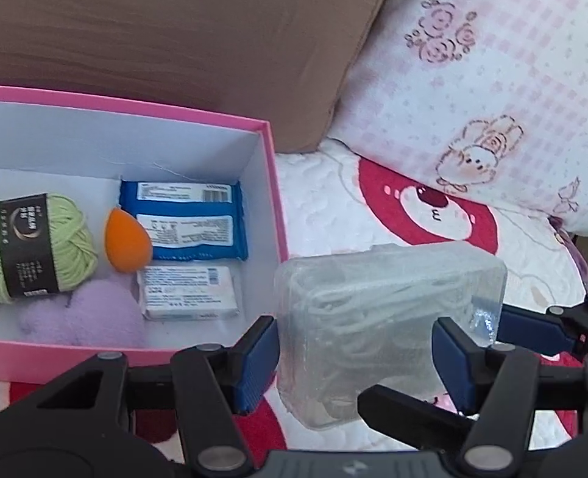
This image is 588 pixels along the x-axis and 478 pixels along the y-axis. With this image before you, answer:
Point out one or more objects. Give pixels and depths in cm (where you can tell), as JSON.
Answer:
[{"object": "open pink cardboard box", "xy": [104, 112], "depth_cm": 34.7}, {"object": "blue packet", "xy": [183, 222], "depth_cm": 41.3}, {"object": "small white packet", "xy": [189, 292], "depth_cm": 37.9}, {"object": "pink checked pillow", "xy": [518, 88], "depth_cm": 48.7}, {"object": "black band", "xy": [22, 249]}, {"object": "orange teardrop sponge", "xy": [125, 246], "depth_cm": 35.1}]

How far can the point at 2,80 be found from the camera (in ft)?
1.109

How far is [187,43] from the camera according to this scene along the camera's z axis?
0.376m

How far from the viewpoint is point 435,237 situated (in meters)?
0.557

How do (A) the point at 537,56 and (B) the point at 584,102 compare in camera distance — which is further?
(B) the point at 584,102

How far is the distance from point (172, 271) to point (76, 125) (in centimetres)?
15.1

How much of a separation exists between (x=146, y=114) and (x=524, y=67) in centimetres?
42.4

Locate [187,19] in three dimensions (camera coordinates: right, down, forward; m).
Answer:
(-0.098, -0.190, 0.362)

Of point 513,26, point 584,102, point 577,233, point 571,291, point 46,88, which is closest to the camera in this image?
point 46,88

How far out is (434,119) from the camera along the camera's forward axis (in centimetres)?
51.2

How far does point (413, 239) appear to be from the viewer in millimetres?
539

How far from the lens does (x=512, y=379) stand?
8.3cm

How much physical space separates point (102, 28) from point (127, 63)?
0.041m

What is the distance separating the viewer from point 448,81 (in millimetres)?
474

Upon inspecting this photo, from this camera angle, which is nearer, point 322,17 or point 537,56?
point 322,17

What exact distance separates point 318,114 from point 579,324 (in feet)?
1.251

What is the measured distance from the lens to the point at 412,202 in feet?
1.879

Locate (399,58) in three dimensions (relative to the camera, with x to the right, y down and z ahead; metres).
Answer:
(0.113, -0.198, 0.464)
